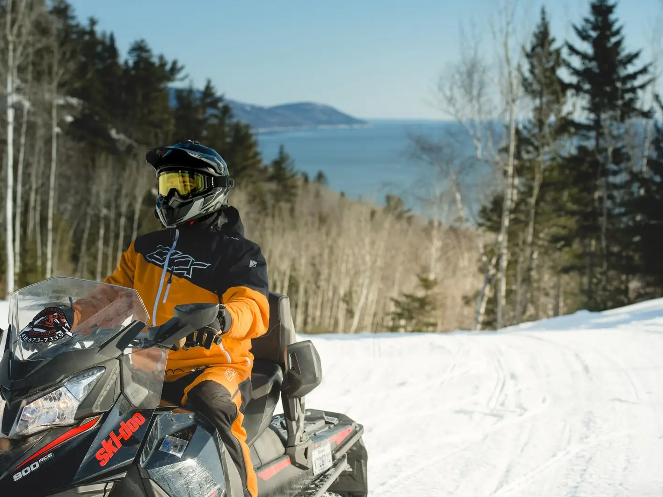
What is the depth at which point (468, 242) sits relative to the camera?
38.2 metres

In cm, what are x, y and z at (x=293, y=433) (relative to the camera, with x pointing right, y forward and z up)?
(-18, 291, -86)

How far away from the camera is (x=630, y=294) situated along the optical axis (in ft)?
81.5

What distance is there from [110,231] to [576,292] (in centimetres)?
2157

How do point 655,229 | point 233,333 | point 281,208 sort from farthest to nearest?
1. point 281,208
2. point 655,229
3. point 233,333

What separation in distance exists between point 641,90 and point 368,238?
14.3m

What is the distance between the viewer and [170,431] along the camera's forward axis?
2074 mm

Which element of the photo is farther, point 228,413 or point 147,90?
point 147,90

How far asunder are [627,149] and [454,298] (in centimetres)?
1440

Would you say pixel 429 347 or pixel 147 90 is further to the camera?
pixel 147 90

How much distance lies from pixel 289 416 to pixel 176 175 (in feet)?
4.04

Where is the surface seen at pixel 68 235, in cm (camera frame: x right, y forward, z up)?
(-1141, 2698, 58)

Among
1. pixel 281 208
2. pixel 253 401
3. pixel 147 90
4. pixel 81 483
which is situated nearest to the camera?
pixel 81 483

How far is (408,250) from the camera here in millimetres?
37076

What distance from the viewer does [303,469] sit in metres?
2.89

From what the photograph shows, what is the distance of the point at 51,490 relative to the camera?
5.56 ft

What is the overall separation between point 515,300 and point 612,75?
31.8ft

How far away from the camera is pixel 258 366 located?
9.47 ft

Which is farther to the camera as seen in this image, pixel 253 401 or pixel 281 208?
pixel 281 208

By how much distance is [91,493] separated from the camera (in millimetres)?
1769

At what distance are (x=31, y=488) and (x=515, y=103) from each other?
61.5 ft

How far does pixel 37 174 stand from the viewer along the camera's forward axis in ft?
80.1

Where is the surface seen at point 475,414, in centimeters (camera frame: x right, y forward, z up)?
(110, 482, -128)
